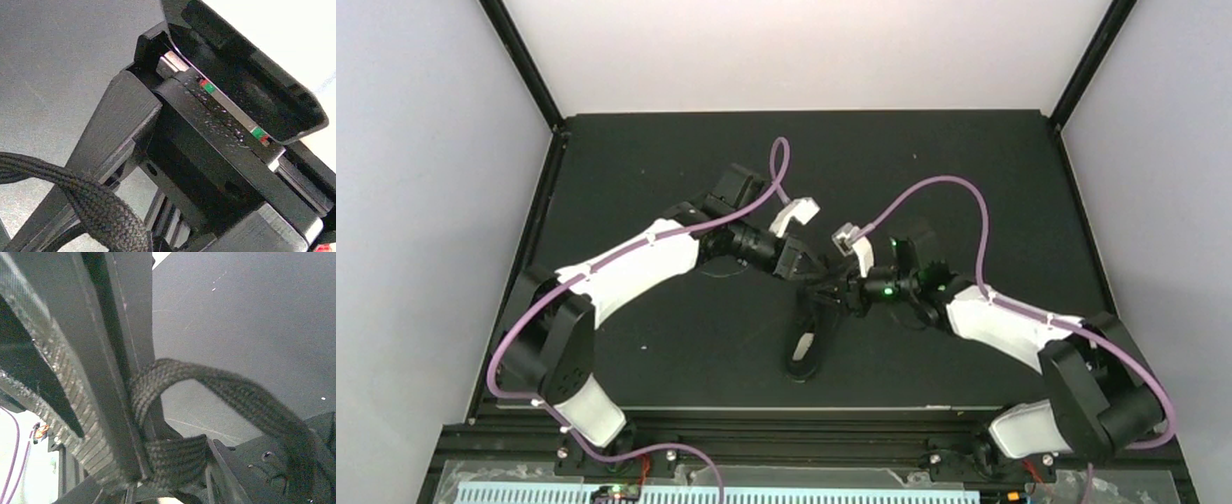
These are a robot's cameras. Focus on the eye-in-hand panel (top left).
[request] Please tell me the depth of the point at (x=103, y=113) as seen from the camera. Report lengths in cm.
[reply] around 10.7 cm
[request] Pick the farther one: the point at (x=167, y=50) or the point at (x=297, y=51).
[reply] the point at (x=167, y=50)
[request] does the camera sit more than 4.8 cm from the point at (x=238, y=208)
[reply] yes
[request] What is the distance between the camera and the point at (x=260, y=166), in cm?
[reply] around 10.5 cm
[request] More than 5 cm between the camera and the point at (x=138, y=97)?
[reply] yes
